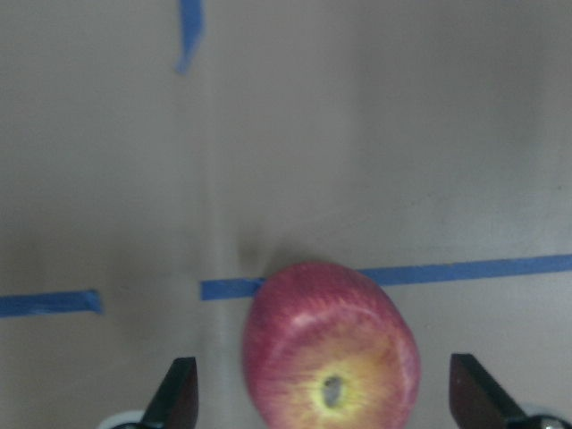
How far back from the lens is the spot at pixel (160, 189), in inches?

7.5

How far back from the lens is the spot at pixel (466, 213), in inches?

8.6

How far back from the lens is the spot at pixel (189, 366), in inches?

5.4

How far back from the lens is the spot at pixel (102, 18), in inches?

6.8

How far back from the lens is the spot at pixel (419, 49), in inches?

7.9

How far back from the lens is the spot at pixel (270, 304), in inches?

6.8

